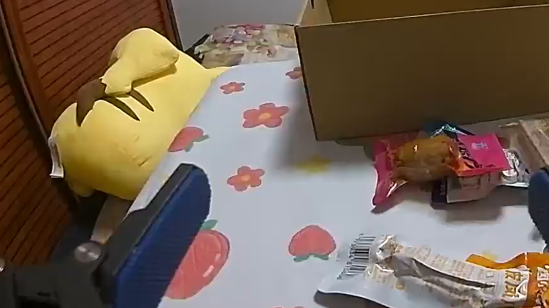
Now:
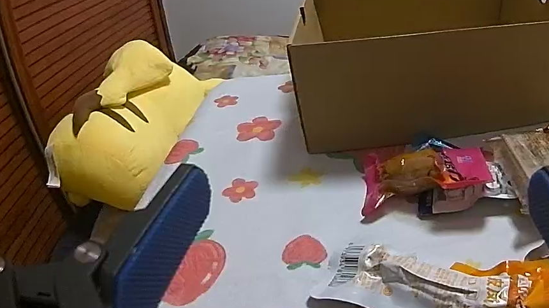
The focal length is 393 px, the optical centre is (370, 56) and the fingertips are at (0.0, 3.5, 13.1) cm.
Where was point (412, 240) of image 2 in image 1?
[426, 230]
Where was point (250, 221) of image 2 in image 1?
[255, 211]
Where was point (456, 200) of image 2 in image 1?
[471, 189]
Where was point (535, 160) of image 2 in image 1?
out of view
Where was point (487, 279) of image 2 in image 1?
[505, 271]
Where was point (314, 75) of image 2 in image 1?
[323, 58]
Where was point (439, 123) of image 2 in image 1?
[451, 109]
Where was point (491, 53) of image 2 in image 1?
[505, 36]
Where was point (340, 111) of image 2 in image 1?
[349, 96]
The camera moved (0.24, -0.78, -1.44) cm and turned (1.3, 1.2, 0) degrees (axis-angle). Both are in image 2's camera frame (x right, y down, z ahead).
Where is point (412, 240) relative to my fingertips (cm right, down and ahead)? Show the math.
Match in image 1: (426, 230)
Lens distortion: too large to triangulate
Depth ≈ 28.1 cm
Right of the camera ≈ 3.3 cm
Down from the camera ≈ 14.4 cm
From the fingertips = (right, down, depth) - fingertips = (3.3, 14.4, 28.1) - (0.0, 3.5, 13.1) = (3.3, 10.9, 15.0) cm
Would closing now pinch that exact spot? no
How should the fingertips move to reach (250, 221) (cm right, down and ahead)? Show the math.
Match in image 1: (255, 211)
Lens distortion: too large to triangulate
Depth ≈ 30.5 cm
Right of the camera ≈ -10.4 cm
Down from the camera ≈ 14.3 cm
From the fingertips = (right, down, depth) - fingertips = (-10.4, 14.3, 30.5) - (0.0, 3.5, 13.1) = (-10.4, 10.8, 17.4) cm
Would closing now pinch that exact spot? no
